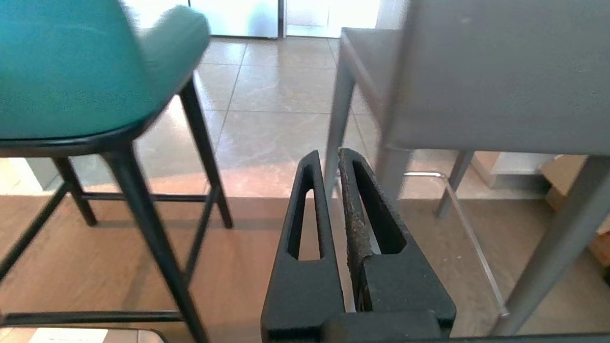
Prompt: So which is further, the point at (92, 282) or the point at (412, 27)?
Response: The point at (92, 282), by depth.

Prompt: The point at (332, 49) to the point at (36, 165), how far?
Response: It comes to 1.857 m.

Prompt: How far into the scene is the point at (36, 165), counting from the camera?
Response: That's 1.042 m.

Prompt: Of the point at (332, 49) and the point at (211, 243), which lies nearer to the camera?
Response: The point at (211, 243) is nearer.

Prompt: Looking at this photo, what's the depth of the point at (524, 104)?
Response: It's about 0.390 m away.

